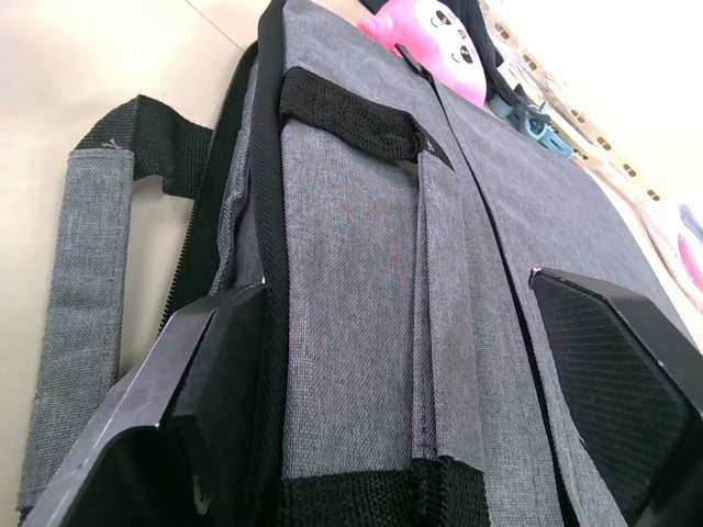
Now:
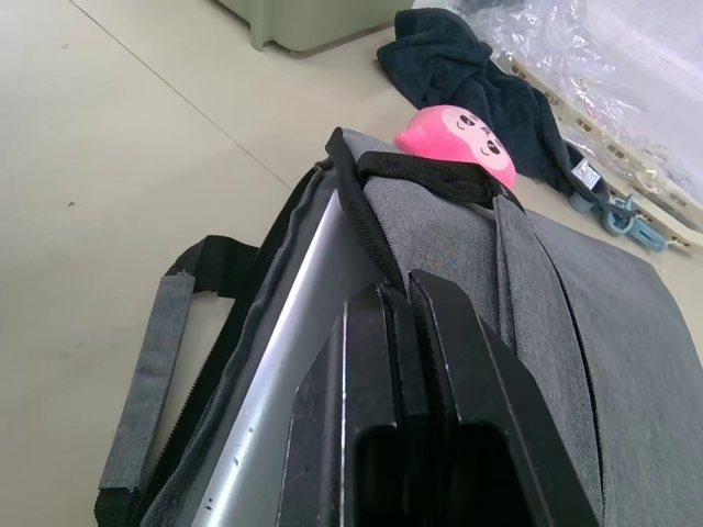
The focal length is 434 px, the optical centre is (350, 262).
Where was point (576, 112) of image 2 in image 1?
[497, 18]
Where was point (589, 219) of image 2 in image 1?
[508, 124]
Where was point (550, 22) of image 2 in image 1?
out of view
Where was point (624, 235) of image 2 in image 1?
[537, 141]
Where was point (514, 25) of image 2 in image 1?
out of view
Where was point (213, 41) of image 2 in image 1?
out of view
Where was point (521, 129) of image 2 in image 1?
hidden
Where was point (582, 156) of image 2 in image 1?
[503, 60]
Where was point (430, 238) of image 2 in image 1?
moved
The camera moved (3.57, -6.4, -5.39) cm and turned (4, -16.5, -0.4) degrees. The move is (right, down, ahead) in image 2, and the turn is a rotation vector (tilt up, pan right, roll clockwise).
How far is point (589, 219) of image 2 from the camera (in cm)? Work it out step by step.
In image 1: (508, 124)
Lens distortion: small
Corrected for the turn = (508, 124) rotated by (-4, 16.5, 0.4) degrees = (667, 139)
Shift in y = 139 − 219 = -80 px
Pixels from centre = 139 − 262 = -123 px
Depth = (focal length × move down − pixels from centre × move ahead) / shift = (434 × (-6.4) − (-123) × (-5.39)) / (-80) = (-2777.6 − 662.97) / (-80) = -3440.57 / (-80) = 43.0 cm
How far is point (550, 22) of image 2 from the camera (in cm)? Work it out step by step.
In image 1: out of view, so can't triangulate
Estimated depth ≈ 49.8 cm
